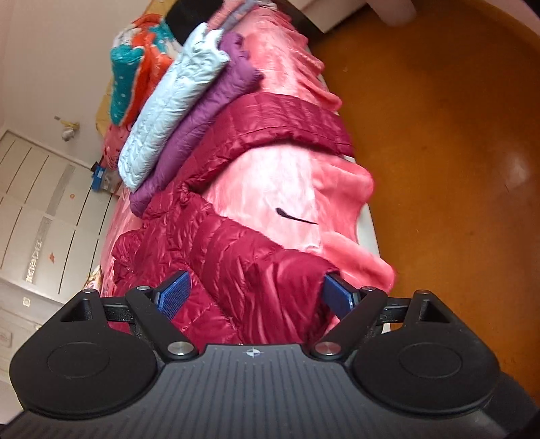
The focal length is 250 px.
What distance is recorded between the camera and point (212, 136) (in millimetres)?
454

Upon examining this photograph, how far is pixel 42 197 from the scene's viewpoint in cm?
196.1

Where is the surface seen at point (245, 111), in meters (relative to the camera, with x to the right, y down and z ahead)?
(-0.043, -0.203, 0.447)

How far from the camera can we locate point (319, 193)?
0.425 metres

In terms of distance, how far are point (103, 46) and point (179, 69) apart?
5.466 feet

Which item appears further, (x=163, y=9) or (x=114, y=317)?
(x=163, y=9)

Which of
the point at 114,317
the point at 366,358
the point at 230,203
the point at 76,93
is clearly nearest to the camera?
the point at 366,358

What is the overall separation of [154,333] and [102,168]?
9.857 feet

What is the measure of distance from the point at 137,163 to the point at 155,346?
2.094 ft

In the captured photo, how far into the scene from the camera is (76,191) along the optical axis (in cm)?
232.3

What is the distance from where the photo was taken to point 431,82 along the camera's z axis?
2.191 ft

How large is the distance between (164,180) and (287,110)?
34.4cm

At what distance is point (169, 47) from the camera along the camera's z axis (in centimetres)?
110.5

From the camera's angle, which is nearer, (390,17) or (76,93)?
(390,17)

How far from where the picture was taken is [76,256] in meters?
2.105

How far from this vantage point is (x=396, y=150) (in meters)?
0.748

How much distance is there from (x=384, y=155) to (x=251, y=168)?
1.914 ft

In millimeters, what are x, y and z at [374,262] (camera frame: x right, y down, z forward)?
(174, 71, 391)

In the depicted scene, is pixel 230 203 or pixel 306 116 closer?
pixel 230 203

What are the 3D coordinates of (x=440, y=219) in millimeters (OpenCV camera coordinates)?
(476, 1, 591)

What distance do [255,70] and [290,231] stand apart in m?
0.367

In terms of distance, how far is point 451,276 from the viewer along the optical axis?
0.528m

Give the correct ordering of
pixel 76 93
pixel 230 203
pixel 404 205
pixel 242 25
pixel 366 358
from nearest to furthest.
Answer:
pixel 366 358, pixel 230 203, pixel 404 205, pixel 242 25, pixel 76 93
